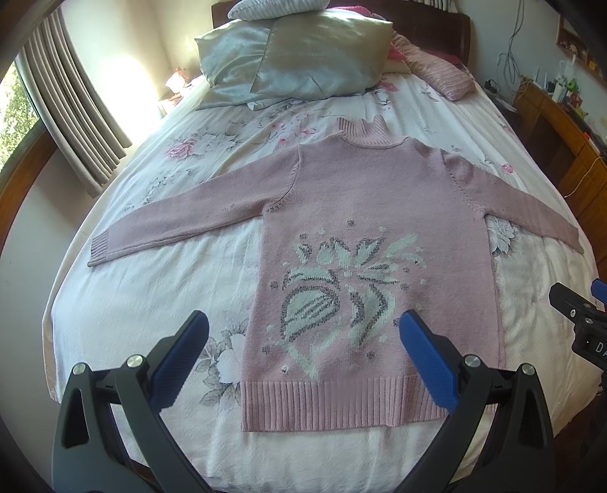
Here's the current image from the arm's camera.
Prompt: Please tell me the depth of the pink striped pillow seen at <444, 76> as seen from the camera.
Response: about 67.0 cm

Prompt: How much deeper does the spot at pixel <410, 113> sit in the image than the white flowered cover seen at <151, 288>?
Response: about 24.1 cm

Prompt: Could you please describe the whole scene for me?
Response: This is a bedroom seen from above the foot of a bed, where a pink sweater with a pale floral design is spread out on a white flowered cover. Pillows are piled near the dark headboard, with a window and grey curtain on the left and wooden furniture holding small items on the right. Dark gripper fingers with blue pads reach in from the bottom of the view.

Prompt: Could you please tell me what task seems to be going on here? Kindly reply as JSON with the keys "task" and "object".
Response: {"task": "handling a garment laid out on a bed, possibly to fold it", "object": "pink knitted sweater"}

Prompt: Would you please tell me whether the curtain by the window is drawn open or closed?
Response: The curtain is drawn open, leaving part of the window uncovered.

